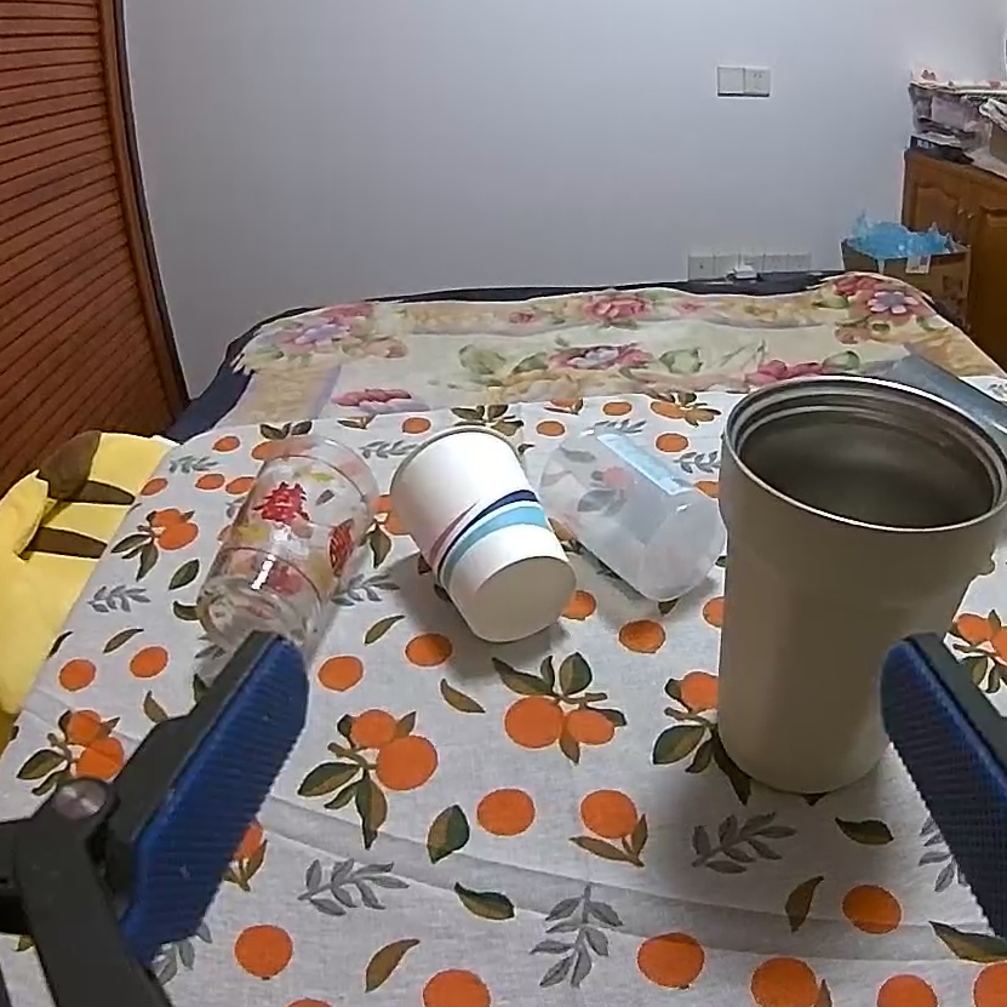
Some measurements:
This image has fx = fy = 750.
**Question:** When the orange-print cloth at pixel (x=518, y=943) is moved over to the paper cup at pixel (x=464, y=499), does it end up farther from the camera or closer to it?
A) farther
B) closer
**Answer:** A

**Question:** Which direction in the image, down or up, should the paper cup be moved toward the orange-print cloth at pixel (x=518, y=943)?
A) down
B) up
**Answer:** A

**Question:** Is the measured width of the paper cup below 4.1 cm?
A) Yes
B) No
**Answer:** B

